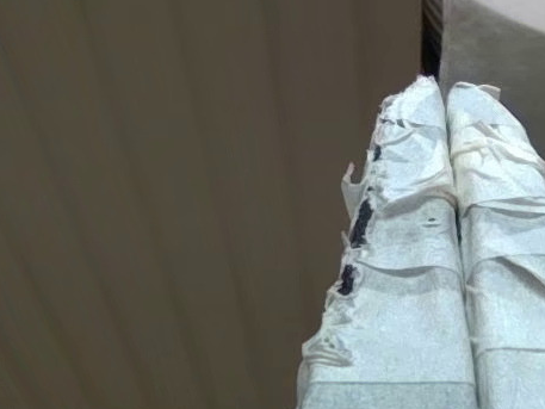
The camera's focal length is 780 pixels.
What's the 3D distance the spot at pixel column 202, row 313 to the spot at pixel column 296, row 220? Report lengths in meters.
Straight line: 0.114 m.
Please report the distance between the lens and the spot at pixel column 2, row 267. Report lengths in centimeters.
52.9 cm from the camera.
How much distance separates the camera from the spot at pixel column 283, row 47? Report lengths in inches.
Its depth is about 15.4 in.
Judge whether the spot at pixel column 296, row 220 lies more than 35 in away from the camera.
No.
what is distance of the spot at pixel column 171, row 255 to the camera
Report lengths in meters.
The depth is 0.510 m.
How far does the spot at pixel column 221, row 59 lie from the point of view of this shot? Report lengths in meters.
I'd estimate 0.398 m.
